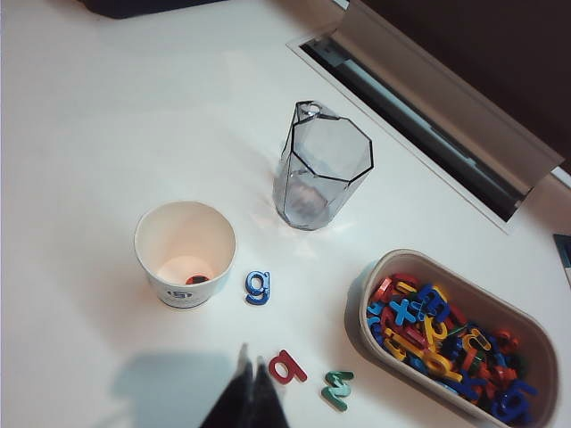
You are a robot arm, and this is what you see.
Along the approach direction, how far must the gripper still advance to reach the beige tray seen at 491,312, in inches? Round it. Roughly 9 inches
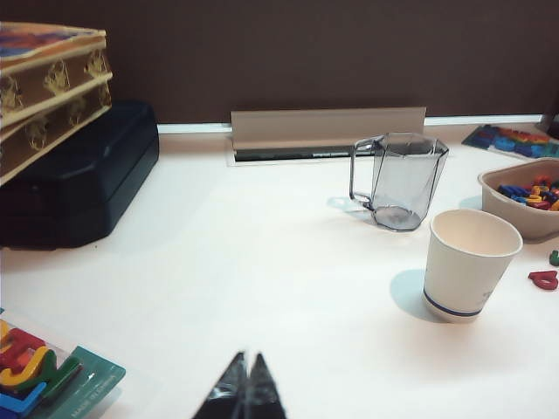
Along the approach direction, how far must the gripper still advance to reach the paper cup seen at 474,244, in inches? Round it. Roughly 10 inches
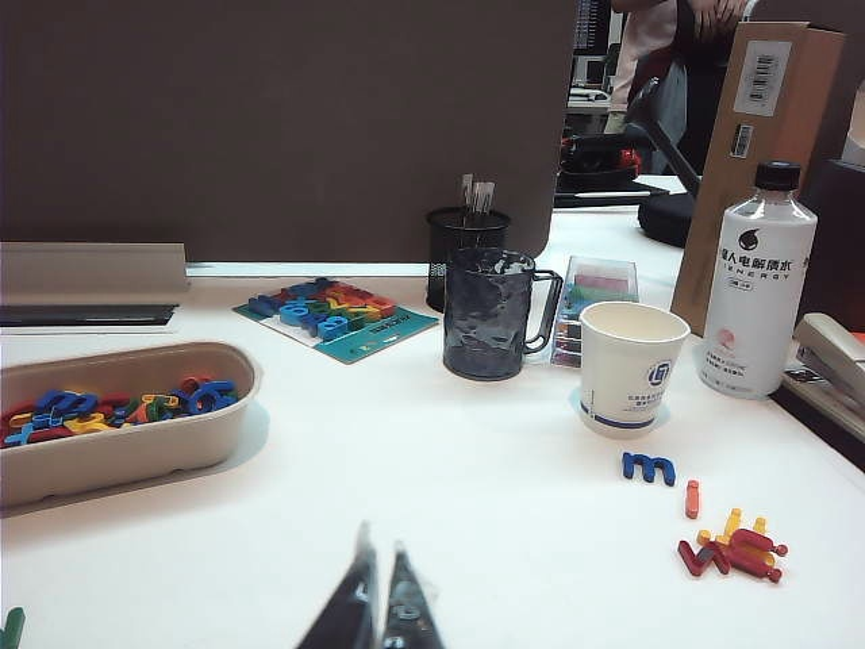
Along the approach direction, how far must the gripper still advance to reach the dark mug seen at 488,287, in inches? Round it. Roughly 15 inches
